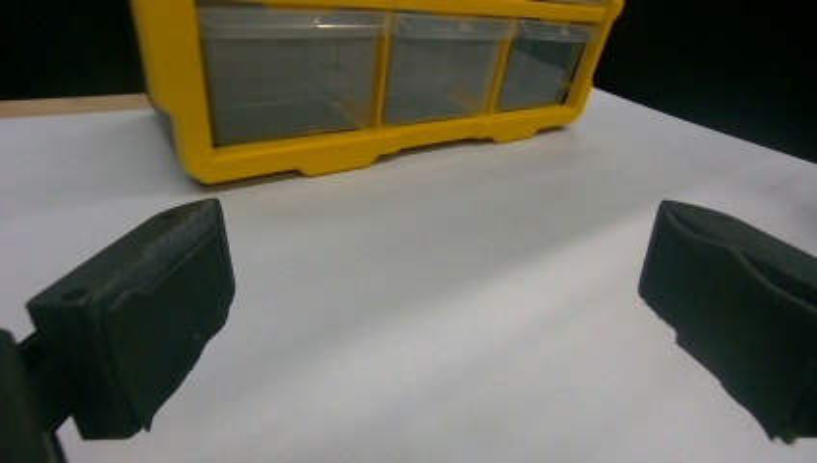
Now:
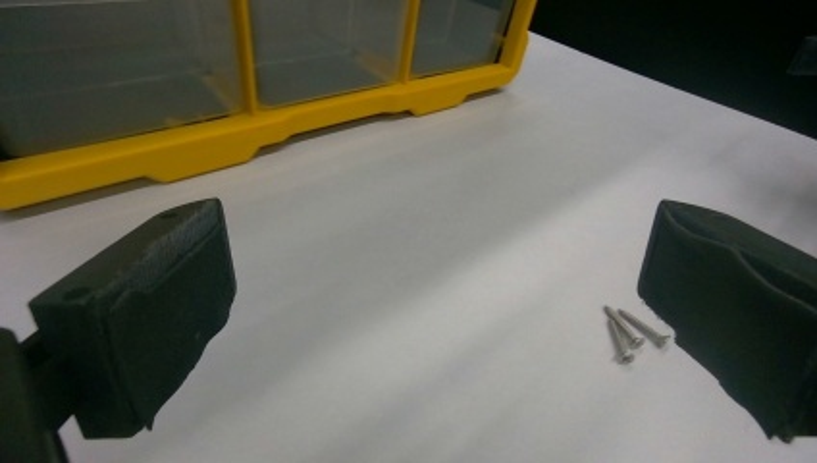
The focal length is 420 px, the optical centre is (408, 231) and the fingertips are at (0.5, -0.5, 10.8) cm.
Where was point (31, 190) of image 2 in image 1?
[227, 170]
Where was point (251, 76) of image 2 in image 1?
[380, 100]
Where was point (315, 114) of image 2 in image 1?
[420, 133]
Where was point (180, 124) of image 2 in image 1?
[320, 132]
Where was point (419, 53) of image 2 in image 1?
[501, 92]
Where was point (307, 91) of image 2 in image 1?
[415, 115]
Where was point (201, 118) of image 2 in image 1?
[335, 129]
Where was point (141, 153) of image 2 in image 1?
[296, 150]
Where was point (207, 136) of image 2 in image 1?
[342, 142]
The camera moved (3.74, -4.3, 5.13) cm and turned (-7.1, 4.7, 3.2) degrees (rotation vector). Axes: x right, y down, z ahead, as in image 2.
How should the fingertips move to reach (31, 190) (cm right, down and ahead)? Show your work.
Same point in image 1: (227, 170)
Lens distortion: small
Without the rotation = (227, 170) rotated by (7.1, -4.7, -3.2) degrees = (174, 124)
Shift in x = 174 - 31 = 143 px
Pixels from centre = 174 - 408 = -234 px
Depth = (focal length * move right - pixels from centre * move ahead) / shift = (420 * 3.74 - (-234) * 5.13) / 143 = (1570.8 - (-1200.42)) / 143 = 2771.22 / 143 = 19.4 cm
Right of the camera ~ -17.6 cm
Down from the camera ~ -2.0 cm
Offset = (right, down, depth) - fingertips = (-17.6, -2.0, 19.4) - (0.5, -0.5, 10.8) = (-18.1, -1.5, 8.6) cm
Between the fingers? no
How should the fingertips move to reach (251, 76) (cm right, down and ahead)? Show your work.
Same point in image 1: (380, 100)
Lens distortion: small
Without the rotation = (380, 100) rotated by (7.1, -4.7, -3.2) degrees = (334, 42)
Shift in x = 334 - 251 = 83 px
Pixels from centre = 334 - 408 = -74 px
Depth = (focal length * move right - pixels from centre * move ahead) / shift = (420 * 3.74 - (-74) * 5.13) / 83 = (1570.8 - (-379.62)) / 83 = 1950.42 / 83 = 23.5 cm
Right of the camera ~ -8.9 cm
Down from the camera ~ -8.8 cm
Offset = (right, down, depth) - fingertips = (-8.9, -8.8, 23.5) - (0.5, -0.5, 10.8) = (-9.4, -8.3, 12.7) cm
Between the fingers? no
